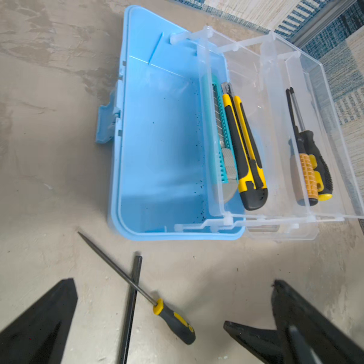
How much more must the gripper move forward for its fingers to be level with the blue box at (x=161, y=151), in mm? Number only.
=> 218
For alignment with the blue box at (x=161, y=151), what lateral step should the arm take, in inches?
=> 0.5 left
